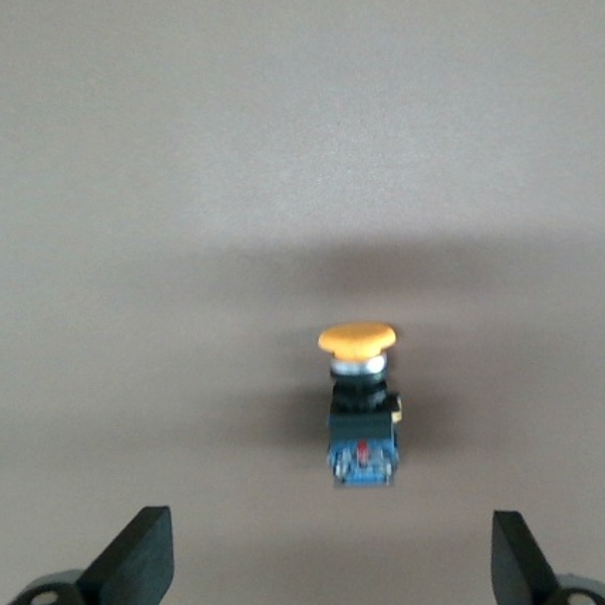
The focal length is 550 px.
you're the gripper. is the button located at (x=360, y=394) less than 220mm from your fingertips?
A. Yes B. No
A

